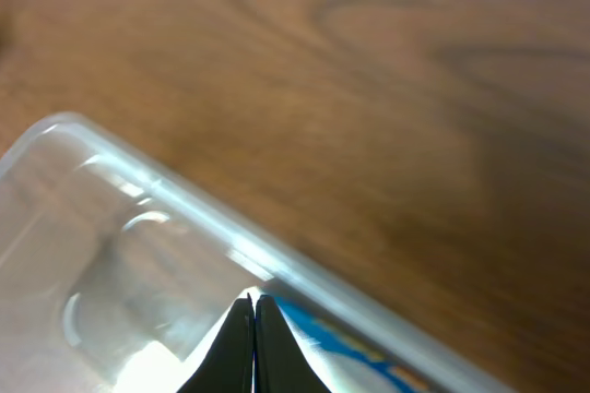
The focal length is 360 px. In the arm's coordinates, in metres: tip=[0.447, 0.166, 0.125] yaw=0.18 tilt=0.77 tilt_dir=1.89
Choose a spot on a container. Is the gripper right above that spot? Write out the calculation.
Container: pixel (80, 273)
Where the gripper would land: (283, 321)
Error right in the image ≈ -0.140 m
Error up in the image ≈ 0.030 m
Image right, in the arm's axes = (cos(yaw), sin(yaw)) = (cos(0.18), sin(0.18)) = (0.984, 0.179)
Image up, in the arm's axes = (-sin(yaw), cos(yaw)) = (-0.179, 0.984)
Move = error right × image right + error up × image up = -0.140 × (0.984, 0.179) + 0.030 × (-0.179, 0.984) = (-0.143, 0.004) m
Goal = tip + move = (0.447, 0.166) + (-0.143, 0.004) = (0.304, 0.170) m
Distance to move = √((-0.143)² + 0.004²) = 0.143 m
Lined up (within 0.02 m)? 0.143 ≥ 0.02, so no
